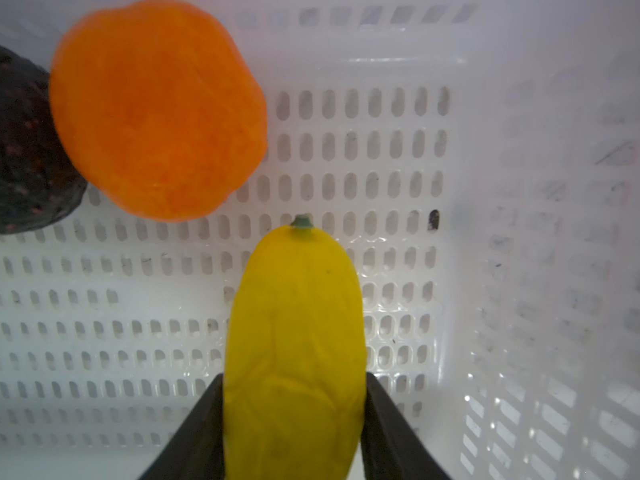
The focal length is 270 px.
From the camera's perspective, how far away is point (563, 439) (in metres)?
0.101

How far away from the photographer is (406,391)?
0.494ft

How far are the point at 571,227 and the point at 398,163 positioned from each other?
0.060 meters

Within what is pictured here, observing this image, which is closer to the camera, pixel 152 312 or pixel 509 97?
pixel 509 97

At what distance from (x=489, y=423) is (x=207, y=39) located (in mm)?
175

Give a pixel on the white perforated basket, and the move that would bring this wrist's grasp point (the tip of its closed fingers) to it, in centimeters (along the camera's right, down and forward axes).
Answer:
(542, 250), offset (8.6, -4.6, 0.7)

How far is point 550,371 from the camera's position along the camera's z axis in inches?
4.05

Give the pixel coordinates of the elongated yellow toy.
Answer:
[294, 353]

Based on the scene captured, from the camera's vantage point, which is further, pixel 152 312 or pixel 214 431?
pixel 152 312

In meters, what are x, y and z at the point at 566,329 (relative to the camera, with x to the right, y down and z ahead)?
(0.080, 0.027, 0.097)

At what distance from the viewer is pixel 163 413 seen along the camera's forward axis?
14.2cm

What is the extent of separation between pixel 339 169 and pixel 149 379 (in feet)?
0.460

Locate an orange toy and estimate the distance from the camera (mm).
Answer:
(157, 109), 66 mm

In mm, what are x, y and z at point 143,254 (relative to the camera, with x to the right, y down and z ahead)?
(-83, 6, 120)

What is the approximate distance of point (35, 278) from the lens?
11.8cm

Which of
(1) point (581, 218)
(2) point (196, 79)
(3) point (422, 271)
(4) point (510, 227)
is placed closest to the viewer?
(2) point (196, 79)

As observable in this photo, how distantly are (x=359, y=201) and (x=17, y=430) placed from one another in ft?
0.732

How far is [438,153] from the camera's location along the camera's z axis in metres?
0.121

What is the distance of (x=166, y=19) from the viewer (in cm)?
6.5

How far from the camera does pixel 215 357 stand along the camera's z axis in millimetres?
136
